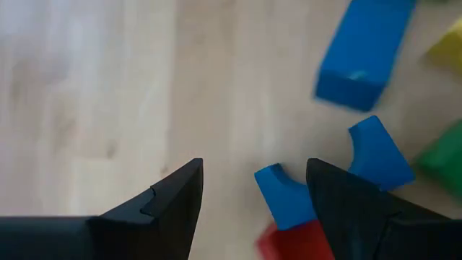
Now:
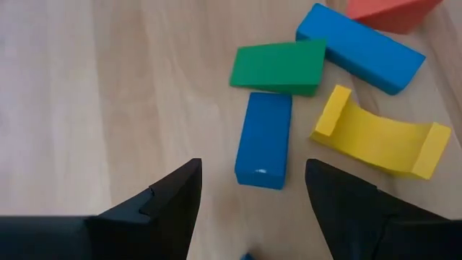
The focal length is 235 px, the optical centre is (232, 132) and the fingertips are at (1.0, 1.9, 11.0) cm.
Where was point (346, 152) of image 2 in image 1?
out of view
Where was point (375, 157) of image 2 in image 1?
out of view
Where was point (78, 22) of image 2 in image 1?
out of view
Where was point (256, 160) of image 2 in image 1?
[350, 63]
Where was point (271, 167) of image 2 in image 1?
[371, 72]
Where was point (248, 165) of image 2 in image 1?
[339, 67]
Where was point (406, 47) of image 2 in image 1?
out of view
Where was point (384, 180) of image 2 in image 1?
out of view
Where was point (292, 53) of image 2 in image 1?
out of view
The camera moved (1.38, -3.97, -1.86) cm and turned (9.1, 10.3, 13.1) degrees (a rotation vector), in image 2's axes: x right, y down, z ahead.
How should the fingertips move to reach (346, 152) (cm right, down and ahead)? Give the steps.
In image 1: out of view, so can't triangulate
Depth ~ 14.3 cm
Right of the camera = (x - centre x) * depth / focal length = (346 - 232) * 14.3 / 235 = 6.9 cm
Down from the camera = (y - centre y) * depth / focal length = (152 - 132) * 14.3 / 235 = 1.2 cm
Offset = (right, down, depth) - fingertips = (6.9, 1.2, 14.3) - (1.0, 1.9, 11.0) = (5.9, -0.7, 3.3) cm
Between the fingers? no
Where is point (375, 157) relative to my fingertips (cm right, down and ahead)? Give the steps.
In image 1: out of view, so can't triangulate
Depth ~ 13.7 cm
Right of the camera = (x - centre x) * depth / focal length = (375 - 232) * 13.7 / 235 = 8.3 cm
Down from the camera = (y - centre y) * depth / focal length = (157 - 132) * 13.7 / 235 = 1.5 cm
Offset = (right, down, depth) - fingertips = (8.3, 1.5, 13.7) - (1.0, 1.9, 11.0) = (7.3, -0.4, 2.7) cm
Between the fingers? no
